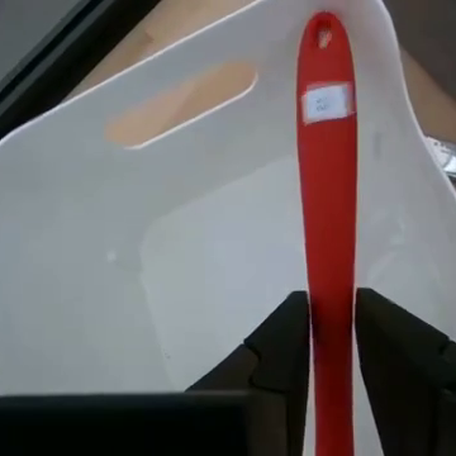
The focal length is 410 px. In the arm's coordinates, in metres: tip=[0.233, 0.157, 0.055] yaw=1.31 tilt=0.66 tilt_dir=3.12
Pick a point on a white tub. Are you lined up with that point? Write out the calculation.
White tub: pixel (71, 241)
Where the gripper would land if it went straight down: (327, 303)
Error right in the image ~ -0.115 m
Error up in the image ~ 0.035 m
Image right, in the arm's axes = (cos(yaw), sin(yaw)) = (cos(1.31), sin(1.31)) = (0.258, 0.966)
Image up, in the arm's axes = (-sin(yaw), cos(yaw)) = (-0.966, 0.258)
Move = error right * image right + error up * image up = -0.115 * (0.258, 0.966) + 0.035 * (-0.966, 0.258) = (-0.063, -0.102) m
Goal = tip + move = (0.233, 0.157) + (-0.063, -0.102) = (0.170, 0.055) m
Distance to move = sqrt((-0.063)**2 + (-0.102)**2) = 0.120 m
Lined up (within 0.02 m)? 0.120 >= 0.02, so no
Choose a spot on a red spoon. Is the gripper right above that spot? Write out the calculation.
Red spoon: pixel (323, 190)
Where the gripper would land if it went straight down: (327, 303)
Error right in the image ~ 0.002 m
Error up in the image ~ 0.023 m
Image right, in the arm's axes = (cos(yaw), sin(yaw)) = (cos(1.31), sin(1.31)) = (0.258, 0.966)
Image up, in the arm's axes = (-sin(yaw), cos(yaw)) = (-0.966, 0.258)
Move = error right * image right + error up * image up = 0.002 * (0.258, 0.966) + 0.023 * (-0.966, 0.258) = (-0.022, 0.008) m
Goal = tip + move = (0.233, 0.157) + (-0.022, 0.008) = (0.211, 0.165) m
Distance to move = sqrt((-0.022)**2 + 0.008**2) = 0.023 m
Lined up (within 0.02 m)? 0.023 >= 0.02, so no
